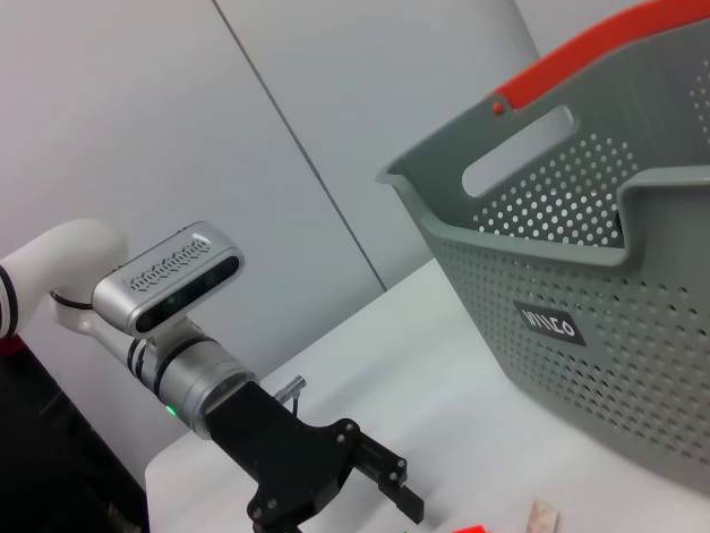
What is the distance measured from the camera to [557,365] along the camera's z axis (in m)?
0.394

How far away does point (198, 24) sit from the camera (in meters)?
0.804

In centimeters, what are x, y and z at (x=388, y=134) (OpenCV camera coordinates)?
(4.4, -17.3, 89.7)

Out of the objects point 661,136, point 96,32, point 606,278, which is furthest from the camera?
point 96,32

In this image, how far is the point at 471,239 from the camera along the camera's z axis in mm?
381

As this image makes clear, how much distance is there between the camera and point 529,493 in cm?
41.8

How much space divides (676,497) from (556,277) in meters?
0.140

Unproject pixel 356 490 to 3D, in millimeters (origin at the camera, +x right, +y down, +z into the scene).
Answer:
(1, 169, 520)

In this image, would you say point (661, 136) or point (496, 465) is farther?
point (661, 136)

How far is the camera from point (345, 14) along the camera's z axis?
33.54 inches

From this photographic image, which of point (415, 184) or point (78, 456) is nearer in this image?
point (415, 184)

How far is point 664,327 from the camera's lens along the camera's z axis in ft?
0.910

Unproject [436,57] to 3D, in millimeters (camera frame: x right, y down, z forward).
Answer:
(106, -272, 896)

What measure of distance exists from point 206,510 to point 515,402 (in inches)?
11.88

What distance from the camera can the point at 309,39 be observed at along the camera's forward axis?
845 millimetres

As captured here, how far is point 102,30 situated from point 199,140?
0.510 ft

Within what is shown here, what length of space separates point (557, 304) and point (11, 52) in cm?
67.1

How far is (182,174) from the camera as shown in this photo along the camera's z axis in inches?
32.59

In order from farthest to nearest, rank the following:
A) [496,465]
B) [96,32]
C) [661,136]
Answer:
1. [96,32]
2. [661,136]
3. [496,465]

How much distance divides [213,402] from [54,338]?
42.3 centimetres

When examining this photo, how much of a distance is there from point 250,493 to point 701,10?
522mm

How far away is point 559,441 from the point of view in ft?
1.457

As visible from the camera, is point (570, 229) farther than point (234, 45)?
No
